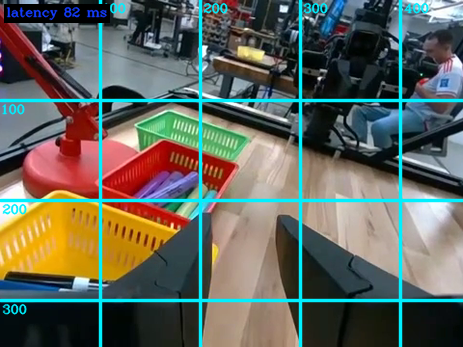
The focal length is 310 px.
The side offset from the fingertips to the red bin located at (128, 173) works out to 11.6 centimetres to the left.
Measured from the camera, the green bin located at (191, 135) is 53.8 centimetres away.
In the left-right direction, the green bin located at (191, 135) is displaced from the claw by 6.4 centimetres to the left.
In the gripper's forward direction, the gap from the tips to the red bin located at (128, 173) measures 23.6 centimetres.
